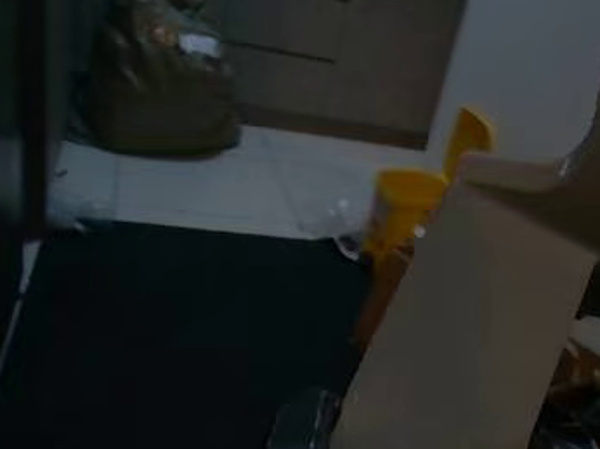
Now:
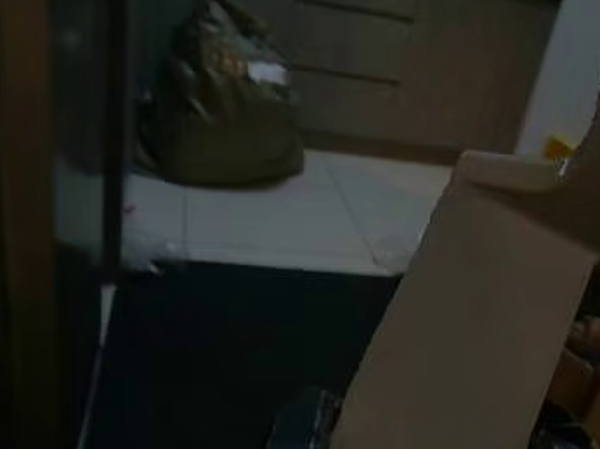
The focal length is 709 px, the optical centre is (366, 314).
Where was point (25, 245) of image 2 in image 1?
out of view
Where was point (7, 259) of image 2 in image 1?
out of view
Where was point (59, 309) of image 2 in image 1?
out of view
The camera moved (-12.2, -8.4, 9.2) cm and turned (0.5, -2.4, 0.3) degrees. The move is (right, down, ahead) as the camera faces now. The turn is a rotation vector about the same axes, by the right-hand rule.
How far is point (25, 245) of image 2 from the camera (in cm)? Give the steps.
In image 1: out of view, so can't triangulate
Depth ≈ 83.0 cm
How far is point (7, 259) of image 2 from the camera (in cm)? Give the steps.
In image 1: out of view, so can't triangulate
Depth ≈ 83.1 cm
